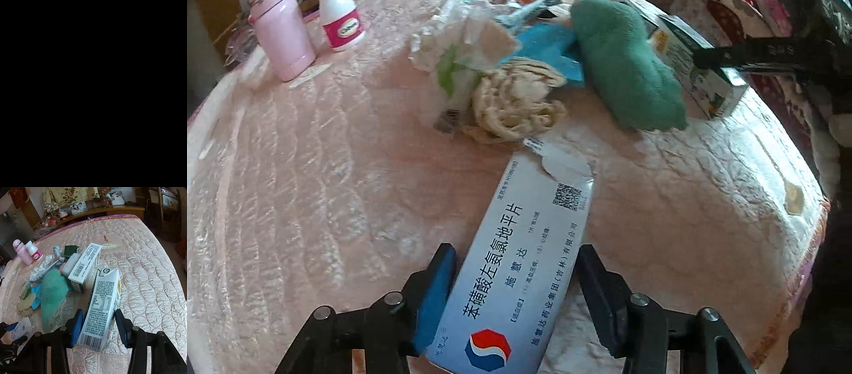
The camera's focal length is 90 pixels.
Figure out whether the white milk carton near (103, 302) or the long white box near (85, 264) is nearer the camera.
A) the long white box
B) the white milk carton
B) the white milk carton
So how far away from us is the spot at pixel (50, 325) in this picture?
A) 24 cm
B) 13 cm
B) 13 cm
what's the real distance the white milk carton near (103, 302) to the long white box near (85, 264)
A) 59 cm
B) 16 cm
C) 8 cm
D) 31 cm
C) 8 cm
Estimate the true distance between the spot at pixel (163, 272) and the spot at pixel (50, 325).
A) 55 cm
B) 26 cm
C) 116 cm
B) 26 cm
